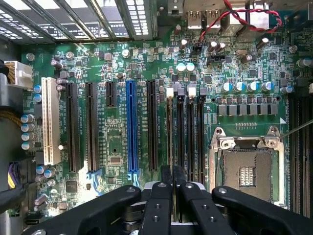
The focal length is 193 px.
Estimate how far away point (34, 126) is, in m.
0.202
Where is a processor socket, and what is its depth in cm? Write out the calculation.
Location: (247, 171)
Opposite edges: (208, 167), (284, 165)
Apparent size = sqrt((284 - 208)^2 + (167 - 165)^2) = 76 px
Physical size ≈ 7.9 cm
Depth = focal length * physical size / apparent size = 193 * 7.9 / 76 = 20.1 cm
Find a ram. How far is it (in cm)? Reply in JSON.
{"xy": [169, 132], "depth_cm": 19.7}
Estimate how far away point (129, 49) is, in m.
0.199
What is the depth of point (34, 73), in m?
0.201
